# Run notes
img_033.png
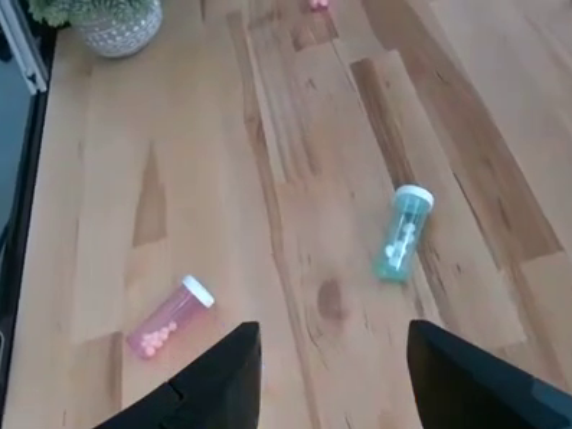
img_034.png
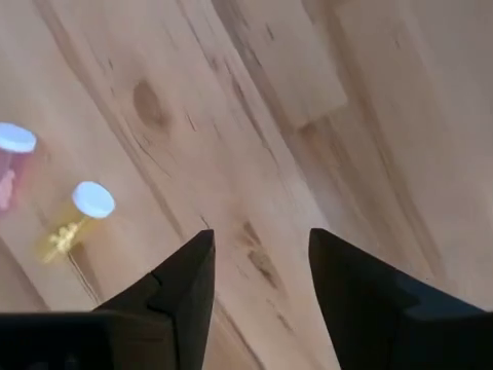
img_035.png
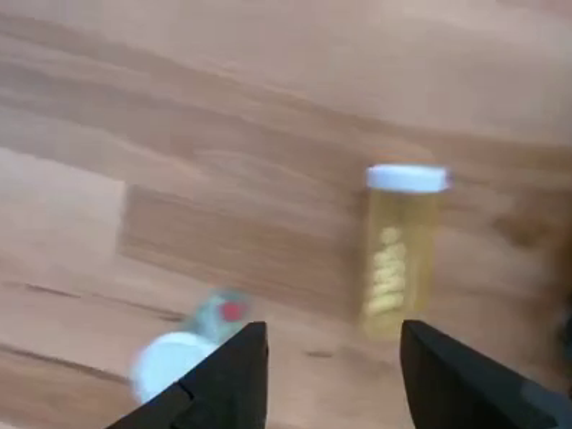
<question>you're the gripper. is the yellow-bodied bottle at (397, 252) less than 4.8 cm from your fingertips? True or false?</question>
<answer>false</answer>
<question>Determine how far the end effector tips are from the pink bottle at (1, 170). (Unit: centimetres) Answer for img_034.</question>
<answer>21.2 cm</answer>
